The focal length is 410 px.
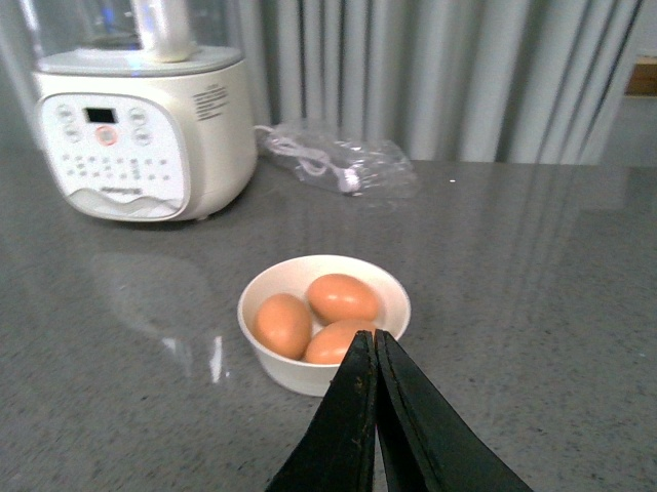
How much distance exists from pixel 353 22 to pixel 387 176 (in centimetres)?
22.9

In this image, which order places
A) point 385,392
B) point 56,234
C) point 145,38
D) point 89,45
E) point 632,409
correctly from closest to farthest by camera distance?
point 385,392 < point 632,409 < point 145,38 < point 89,45 < point 56,234

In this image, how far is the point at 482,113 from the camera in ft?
2.12

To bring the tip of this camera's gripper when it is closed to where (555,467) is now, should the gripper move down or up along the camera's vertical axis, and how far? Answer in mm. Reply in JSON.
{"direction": "down", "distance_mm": 105}

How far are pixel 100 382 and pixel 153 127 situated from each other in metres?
0.24

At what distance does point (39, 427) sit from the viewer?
0.26 m

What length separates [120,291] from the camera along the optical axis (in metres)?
0.38

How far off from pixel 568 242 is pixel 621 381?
207 millimetres

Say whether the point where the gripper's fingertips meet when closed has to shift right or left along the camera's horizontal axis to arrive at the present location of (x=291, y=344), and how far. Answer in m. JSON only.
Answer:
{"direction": "left", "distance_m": 0.034}

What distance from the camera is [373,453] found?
0.07 metres

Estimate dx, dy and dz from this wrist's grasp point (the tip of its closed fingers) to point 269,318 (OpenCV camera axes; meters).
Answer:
(-0.050, 0.024, 0.185)

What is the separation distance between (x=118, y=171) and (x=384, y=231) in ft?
0.96

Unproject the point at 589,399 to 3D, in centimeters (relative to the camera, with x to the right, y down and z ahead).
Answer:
(17.9, 10.2, 27.9)

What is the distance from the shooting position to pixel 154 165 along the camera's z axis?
0.41m

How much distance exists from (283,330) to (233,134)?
272 mm

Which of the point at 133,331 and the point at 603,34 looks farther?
the point at 603,34

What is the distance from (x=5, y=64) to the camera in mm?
655

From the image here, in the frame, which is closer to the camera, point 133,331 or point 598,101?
point 133,331

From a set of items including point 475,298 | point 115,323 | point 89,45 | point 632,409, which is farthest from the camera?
point 89,45

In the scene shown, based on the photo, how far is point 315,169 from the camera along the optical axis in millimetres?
595

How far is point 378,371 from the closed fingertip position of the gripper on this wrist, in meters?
0.02

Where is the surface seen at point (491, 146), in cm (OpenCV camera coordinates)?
(26.7, -17.4, 67.4)

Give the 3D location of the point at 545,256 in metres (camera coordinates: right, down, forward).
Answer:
(0.231, 0.006, 0.434)

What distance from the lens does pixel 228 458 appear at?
0.24m

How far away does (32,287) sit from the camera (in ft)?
1.24

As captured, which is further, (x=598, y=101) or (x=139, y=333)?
(x=598, y=101)

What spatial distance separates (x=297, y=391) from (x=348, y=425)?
0.22 metres
